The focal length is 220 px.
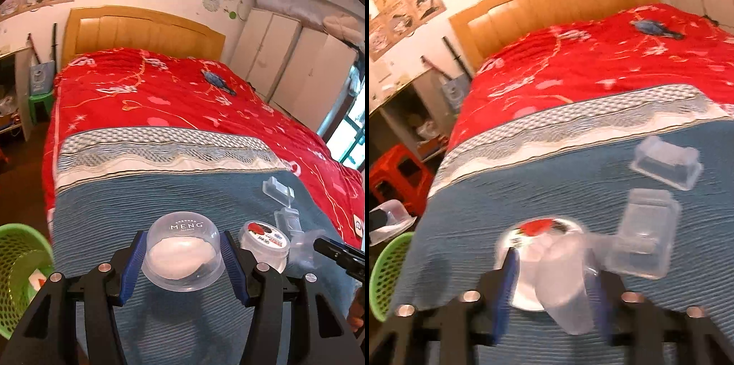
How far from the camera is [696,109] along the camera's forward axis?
1.079 feet

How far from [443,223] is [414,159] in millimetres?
1267

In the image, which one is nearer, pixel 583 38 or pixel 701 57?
pixel 701 57

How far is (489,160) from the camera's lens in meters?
0.420

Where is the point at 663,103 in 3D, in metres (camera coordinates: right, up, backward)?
(0.216, 0.158, -0.372)

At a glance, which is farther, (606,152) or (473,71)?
(473,71)

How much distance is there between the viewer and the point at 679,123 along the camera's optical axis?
1.036ft

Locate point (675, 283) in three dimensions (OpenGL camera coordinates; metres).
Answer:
(0.105, -0.084, -0.150)

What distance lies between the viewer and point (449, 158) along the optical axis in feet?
1.755

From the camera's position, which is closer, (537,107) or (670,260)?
(670,260)

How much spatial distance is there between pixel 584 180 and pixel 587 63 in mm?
567

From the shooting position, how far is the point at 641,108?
0.381 metres

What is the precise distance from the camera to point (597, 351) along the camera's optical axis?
0.133 m

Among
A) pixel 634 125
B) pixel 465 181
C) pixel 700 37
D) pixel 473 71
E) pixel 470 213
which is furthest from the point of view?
pixel 473 71

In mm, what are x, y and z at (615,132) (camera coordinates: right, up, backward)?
(107, 85, -352)

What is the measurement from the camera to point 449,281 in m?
0.231

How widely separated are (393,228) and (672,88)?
1.784 feet

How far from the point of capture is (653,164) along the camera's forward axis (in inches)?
9.72

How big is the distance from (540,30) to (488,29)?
1.444 feet

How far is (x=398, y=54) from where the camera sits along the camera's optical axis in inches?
53.57

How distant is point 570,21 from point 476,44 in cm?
75.1

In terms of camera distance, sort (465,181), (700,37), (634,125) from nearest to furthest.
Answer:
(634,125)
(465,181)
(700,37)

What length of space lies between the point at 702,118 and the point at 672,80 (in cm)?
19.0
